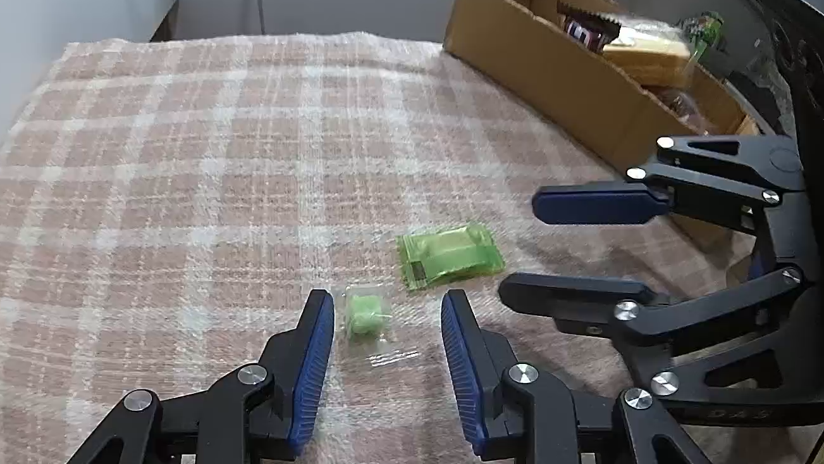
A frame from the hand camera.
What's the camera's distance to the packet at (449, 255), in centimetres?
Around 16.5 cm
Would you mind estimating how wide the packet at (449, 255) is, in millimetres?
Around 24 mm
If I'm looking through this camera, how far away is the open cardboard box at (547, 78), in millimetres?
Around 231 mm
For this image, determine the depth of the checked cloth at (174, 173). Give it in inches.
Around 6.6 in
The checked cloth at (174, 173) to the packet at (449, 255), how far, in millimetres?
Around 135 mm
